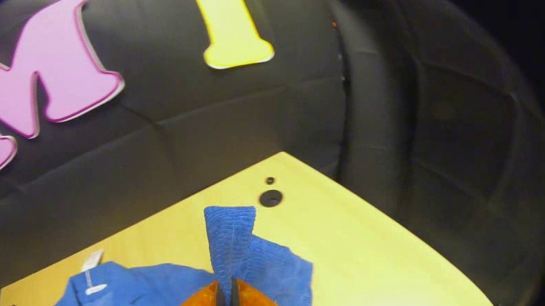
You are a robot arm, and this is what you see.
Which would the camera see as farther away: point 173,268 or point 194,234? Answer in a sentence.
Point 194,234 is the farther one.
Which has the larger depth value, point 323,61 or point 383,231? Tell me briefly.
Farther: point 323,61
From the camera's point of view, how much farther is point 234,138 than the yellow tabletop at 386,274? [mm] Tell me briefly.
About 244 millimeters.
From the camera's point of view, is point 55,100 or point 275,103 farther away? Answer in a sentence.
Point 275,103 is further away.
Length of the straight line joining point 323,61 and the yellow tabletop at 386,274? [mm] Answer in a sentence.
I'd say 552 millimeters.
If you stretched a string from point 275,103 straight to point 383,231, how long would it be? [mm] Answer in a sentence.
I'd say 380 millimeters.
